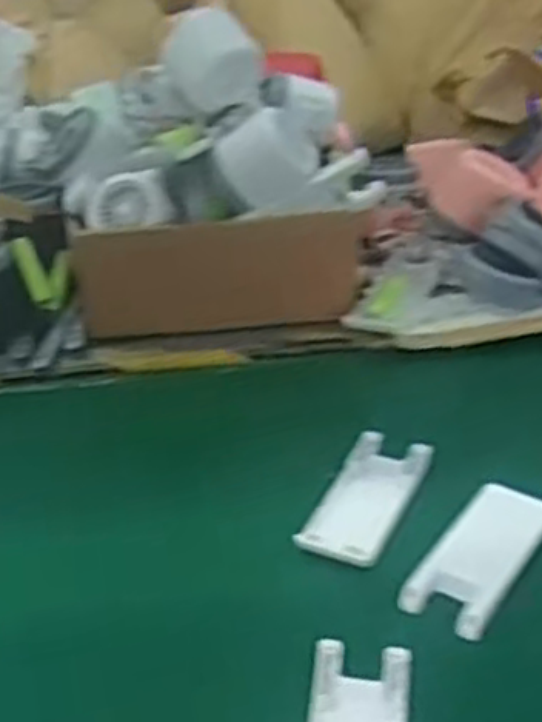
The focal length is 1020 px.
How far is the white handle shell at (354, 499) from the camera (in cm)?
55.3
